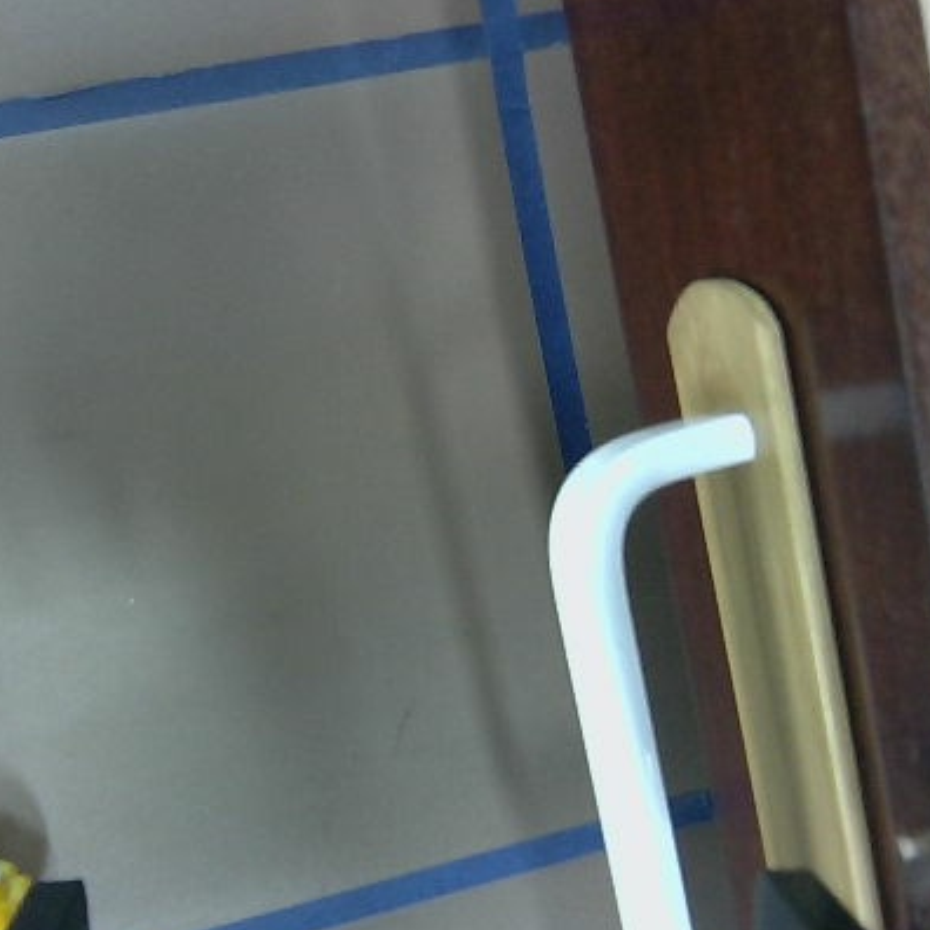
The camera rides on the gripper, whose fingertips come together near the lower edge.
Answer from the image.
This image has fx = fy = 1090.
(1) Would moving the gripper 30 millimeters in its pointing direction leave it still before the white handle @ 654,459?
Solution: Nope
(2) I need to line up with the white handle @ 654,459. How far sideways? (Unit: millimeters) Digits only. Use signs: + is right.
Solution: +37
